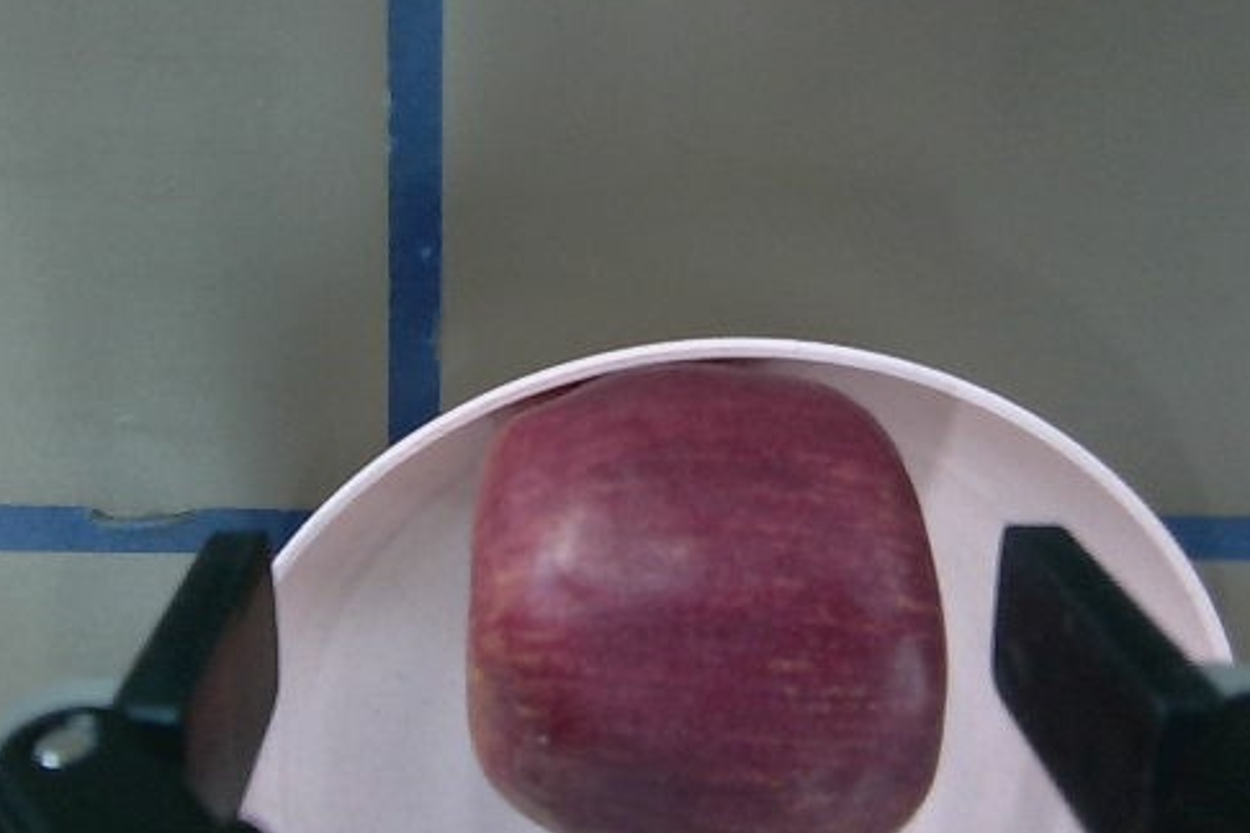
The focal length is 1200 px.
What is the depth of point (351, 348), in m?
0.228
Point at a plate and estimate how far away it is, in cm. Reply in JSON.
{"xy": [374, 793], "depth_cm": 24.2}
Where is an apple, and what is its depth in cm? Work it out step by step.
Location: (711, 656)
Opposite edges: (469, 617), (940, 617)
Size in the image = 940 − 469 = 471 px
Actual size ≈ 6.4 cm
Distance = focal length × actual size ÷ size in the image = 1200 × 6.4 ÷ 471 = 16.3 cm
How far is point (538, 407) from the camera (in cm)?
19.0
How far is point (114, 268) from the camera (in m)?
0.224
